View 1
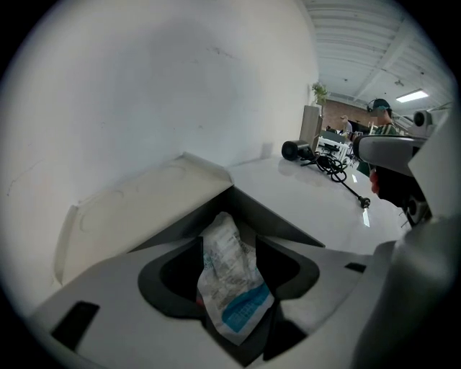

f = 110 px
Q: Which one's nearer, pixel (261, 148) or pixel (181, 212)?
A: Pixel (181, 212) is nearer the lens.
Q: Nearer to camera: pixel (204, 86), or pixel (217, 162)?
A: That would be pixel (204, 86).
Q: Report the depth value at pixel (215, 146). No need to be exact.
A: Looks like 28 centimetres.
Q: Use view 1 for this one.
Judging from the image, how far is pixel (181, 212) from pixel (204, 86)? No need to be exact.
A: roughly 26 centimetres
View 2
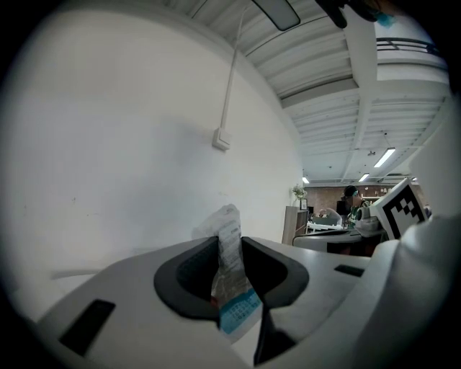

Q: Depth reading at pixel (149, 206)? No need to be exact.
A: Close to 32 centimetres.
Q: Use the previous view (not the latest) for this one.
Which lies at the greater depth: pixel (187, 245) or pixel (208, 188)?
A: Looks like pixel (208, 188).
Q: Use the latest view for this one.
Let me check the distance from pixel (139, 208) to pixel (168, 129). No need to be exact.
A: About 30 centimetres.
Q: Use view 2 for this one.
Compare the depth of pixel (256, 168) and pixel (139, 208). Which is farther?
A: Pixel (256, 168) is more distant.
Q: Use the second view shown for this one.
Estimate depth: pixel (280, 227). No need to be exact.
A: 106 centimetres or so.
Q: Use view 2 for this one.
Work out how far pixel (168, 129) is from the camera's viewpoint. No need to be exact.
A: Looks like 36 centimetres.
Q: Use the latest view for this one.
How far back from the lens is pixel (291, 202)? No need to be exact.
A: I'd say 133 centimetres.
